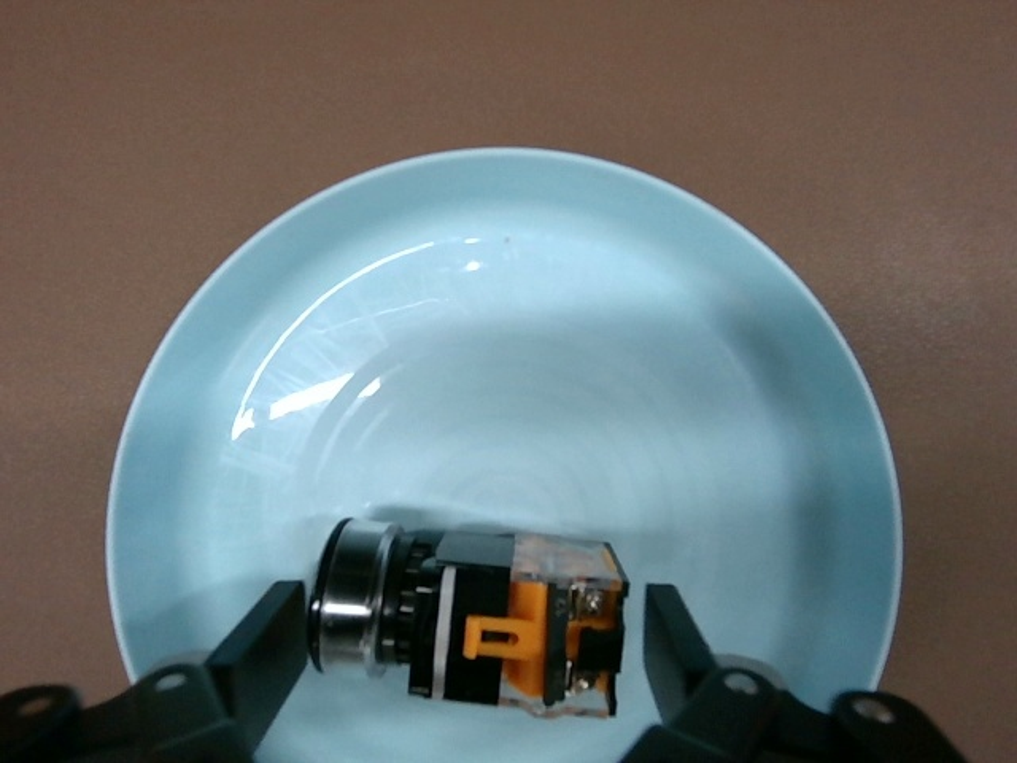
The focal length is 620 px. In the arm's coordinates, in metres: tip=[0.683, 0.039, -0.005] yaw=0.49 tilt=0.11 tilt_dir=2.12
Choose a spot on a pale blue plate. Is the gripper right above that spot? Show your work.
Pale blue plate: at (479, 286)
Spot straight below the gripper: (475, 621)
Offset right in the image ~ 0.003 m
Offset up in the image ~ 0.088 m
Image right, in the arm's axes = (cos(yaw), sin(yaw)) = (cos(0.49), sin(0.49)) = (0.882, 0.471)
Image up, in the arm's axes = (-sin(yaw), cos(yaw)) = (-0.471, 0.882)
Move = offset right * image right + offset up * image up = 0.003 * (0.882, 0.471) + 0.088 * (-0.471, 0.882) = (-0.039, 0.079) m
New position = tip + move = (0.683, 0.039) + (-0.039, 0.079) = (0.644, 0.118) m
Distance to move = sqrt((-0.039)**2 + 0.079**2) = 0.088 m
Lined up (within 0.02 m)? 0.088 >= 0.02, so no
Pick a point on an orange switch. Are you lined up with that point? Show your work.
Orange switch: at (479, 628)
Spot straight below the gripper: (475, 621)
Offset right in the image ~ 0.004 m
Offset up in the image ~ 0.012 m
Image right, in the arm's axes = (cos(yaw), sin(yaw)) = (cos(0.49), sin(0.49)) = (0.882, 0.471)
Image up, in the arm's axes = (-sin(yaw), cos(yaw)) = (-0.471, 0.882)
Move = offset right * image right + offset up * image up = 0.004 * (0.882, 0.471) + 0.012 * (-0.471, 0.882) = (-0.002, 0.012) m
New position = tip + move = (0.683, 0.039) + (-0.002, 0.012) = (0.681, 0.051) m
Distance to move = sqrt((-0.002)**2 + 0.012**2) = 0.012 m
Lined up (within 0.02 m)? 0.012 < 0.02, so yes
